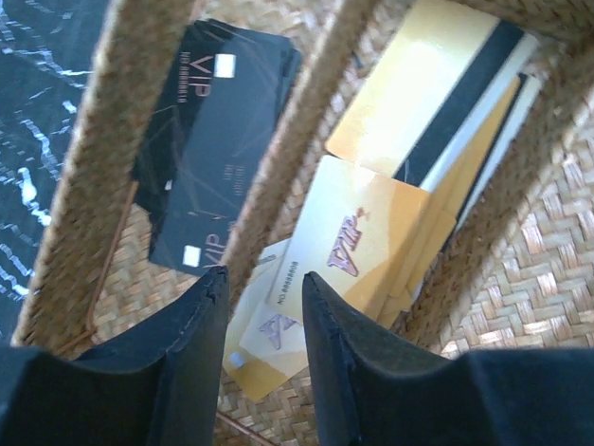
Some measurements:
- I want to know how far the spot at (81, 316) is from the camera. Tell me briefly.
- Roughly 0.241m.
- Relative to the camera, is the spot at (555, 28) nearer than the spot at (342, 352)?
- no
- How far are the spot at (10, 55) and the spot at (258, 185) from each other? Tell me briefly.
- approx 0.199m
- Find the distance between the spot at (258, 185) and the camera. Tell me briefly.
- About 0.154m.
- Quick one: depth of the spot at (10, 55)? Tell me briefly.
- Close to 0.236m.
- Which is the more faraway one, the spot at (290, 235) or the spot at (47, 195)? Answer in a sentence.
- The spot at (47, 195) lies farther out.
